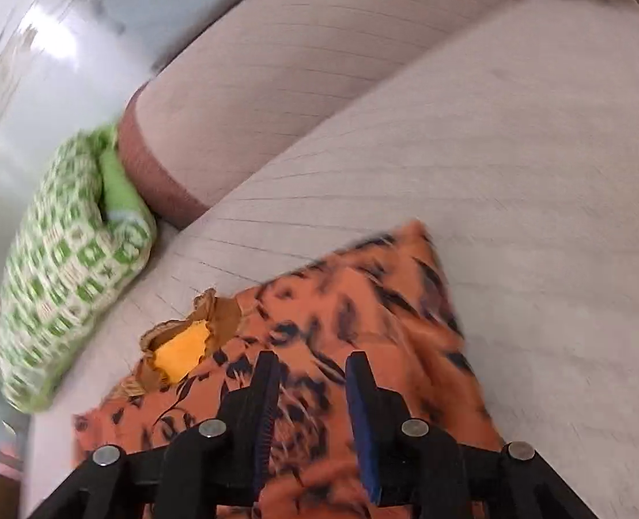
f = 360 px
Compute the depth of the spot at <155, 205> in camera coordinates. (Unit: metres) Just the number.
0.568
farther from camera: the spot at <526, 212> or the spot at <395, 205>?
spot at <395, 205>
what is distance of the spot at <263, 461> to the camera
(Unit: metres) Just the number.
0.078
Which has the larger distance to the camera, the spot at <59, 255> or the spot at <539, 435>?
spot at <59, 255>
